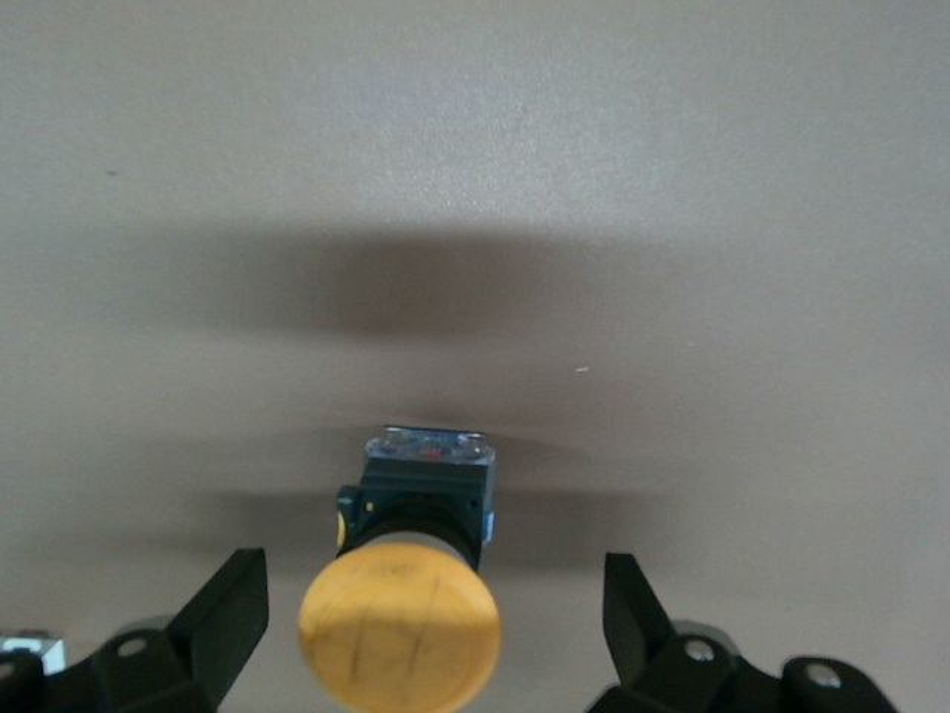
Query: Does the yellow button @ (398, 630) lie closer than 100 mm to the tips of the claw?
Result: yes
